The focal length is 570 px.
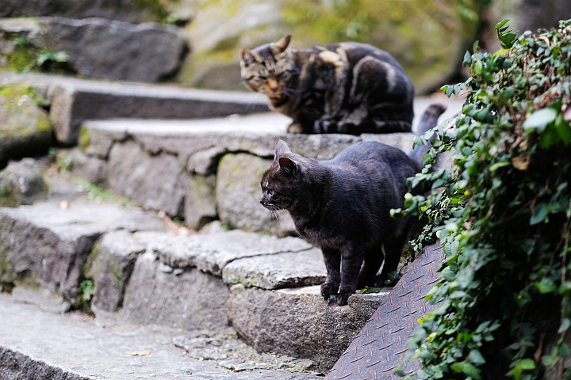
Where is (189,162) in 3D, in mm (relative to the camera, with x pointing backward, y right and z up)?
(-4719, -794, 227)

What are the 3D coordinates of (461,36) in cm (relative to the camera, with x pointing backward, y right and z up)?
(-745, 230, 201)

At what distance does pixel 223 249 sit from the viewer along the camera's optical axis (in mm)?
3711

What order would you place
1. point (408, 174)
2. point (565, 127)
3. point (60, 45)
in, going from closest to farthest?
point (565, 127)
point (408, 174)
point (60, 45)

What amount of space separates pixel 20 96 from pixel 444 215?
4.63 metres

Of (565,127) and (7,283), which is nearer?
(565,127)

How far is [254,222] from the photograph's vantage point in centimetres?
410

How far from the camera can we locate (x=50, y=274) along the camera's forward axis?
177 inches

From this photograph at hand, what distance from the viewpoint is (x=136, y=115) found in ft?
19.6

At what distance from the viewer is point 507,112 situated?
1778 millimetres

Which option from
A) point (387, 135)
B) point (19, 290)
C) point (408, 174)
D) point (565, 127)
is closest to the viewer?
point (565, 127)

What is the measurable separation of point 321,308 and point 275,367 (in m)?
0.41

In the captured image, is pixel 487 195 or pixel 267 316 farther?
pixel 267 316

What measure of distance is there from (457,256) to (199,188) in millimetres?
3002

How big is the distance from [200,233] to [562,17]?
601 cm

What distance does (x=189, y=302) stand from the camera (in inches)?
146

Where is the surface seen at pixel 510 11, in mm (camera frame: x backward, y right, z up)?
(-7891, 3122, 2484)

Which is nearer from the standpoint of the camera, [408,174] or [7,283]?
[408,174]

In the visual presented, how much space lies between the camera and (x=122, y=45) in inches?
267

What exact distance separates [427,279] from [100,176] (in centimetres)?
398

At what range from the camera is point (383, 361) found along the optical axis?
224 centimetres

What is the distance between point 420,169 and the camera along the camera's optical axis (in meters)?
3.21

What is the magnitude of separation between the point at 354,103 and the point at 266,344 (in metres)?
1.83
